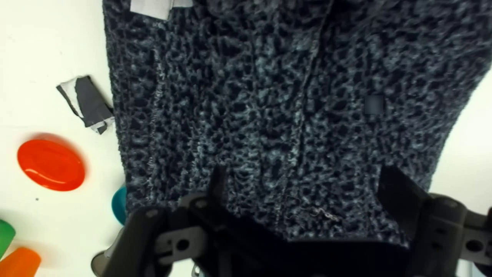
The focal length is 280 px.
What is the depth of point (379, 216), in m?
0.280
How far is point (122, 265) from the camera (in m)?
0.081
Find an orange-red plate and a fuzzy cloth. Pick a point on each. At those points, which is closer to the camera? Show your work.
Orange-red plate: at (50, 164), depth: about 42.5 cm
Fuzzy cloth: at (245, 78), depth: about 22.6 cm
Depths: 22.6 < 42.5
Closer to the camera: fuzzy cloth
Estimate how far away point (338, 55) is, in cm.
21.1
